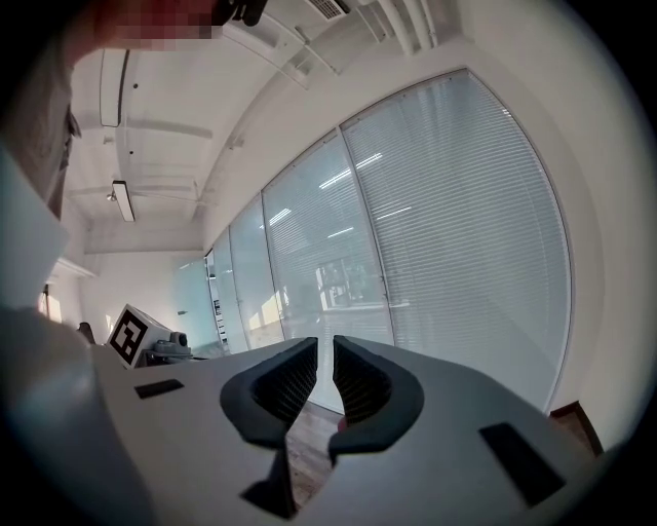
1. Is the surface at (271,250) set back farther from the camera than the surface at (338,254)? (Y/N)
Y.
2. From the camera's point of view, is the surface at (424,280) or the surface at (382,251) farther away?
Probably the surface at (382,251).
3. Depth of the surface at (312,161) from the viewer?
About 1.21 m from the camera.
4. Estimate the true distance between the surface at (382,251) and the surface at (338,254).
It's about 0.32 m.
